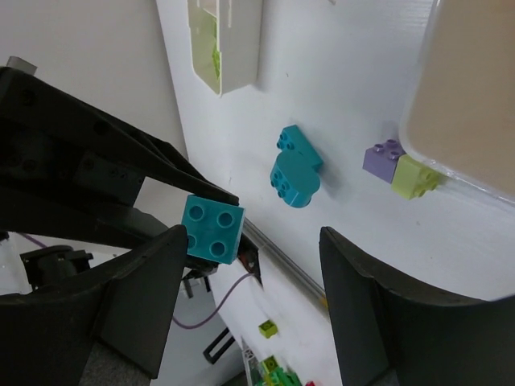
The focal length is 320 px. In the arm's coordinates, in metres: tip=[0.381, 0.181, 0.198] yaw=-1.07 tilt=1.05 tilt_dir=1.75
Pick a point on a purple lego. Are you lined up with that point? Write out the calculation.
Purple lego: at (381, 157)
Where the gripper would land if lowered vertically: (470, 145)
Error right in the image ≈ -0.050 m
Error up in the image ≈ -0.024 m
Image right, in the arm's axes = (cos(yaw), sin(yaw)) = (cos(-1.07), sin(-1.07)) = (0.480, -0.877)
Image up, in the arm's axes = (-sin(yaw), cos(yaw)) = (0.877, 0.480)
Move = error right × image right + error up × image up = -0.050 × (0.480, -0.877) + (-0.024) × (0.877, 0.480) = (-0.045, 0.032) m
Goal = tip + move = (0.381, 0.181) + (-0.045, 0.032) = (0.336, 0.213) m
Distance to move = √((-0.045)² + 0.032²) = 0.055 m
Lined up (within 0.02 m)? 0.055 ≥ 0.02, so no
